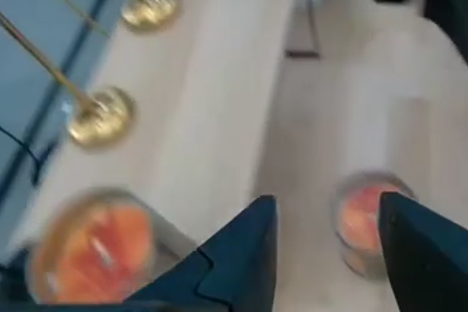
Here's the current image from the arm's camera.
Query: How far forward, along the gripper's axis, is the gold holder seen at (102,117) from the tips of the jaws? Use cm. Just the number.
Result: 26.7
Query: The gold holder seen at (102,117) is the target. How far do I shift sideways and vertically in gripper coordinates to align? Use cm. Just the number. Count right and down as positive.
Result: [-17.3, 6.2]
